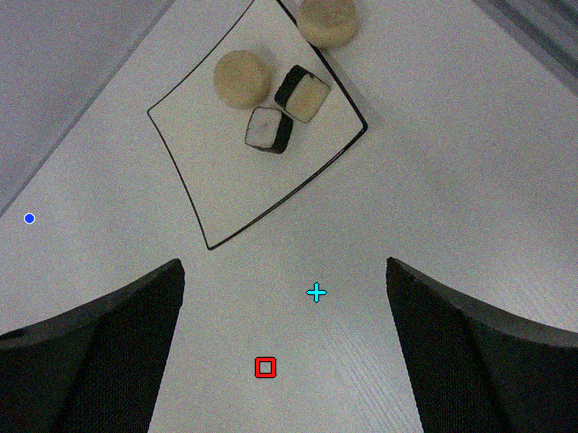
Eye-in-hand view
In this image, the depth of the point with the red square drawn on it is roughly 37 centimeters.
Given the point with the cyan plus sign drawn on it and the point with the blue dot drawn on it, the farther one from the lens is the point with the blue dot drawn on it.
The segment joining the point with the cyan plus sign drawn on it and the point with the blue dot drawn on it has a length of 56 centimeters.
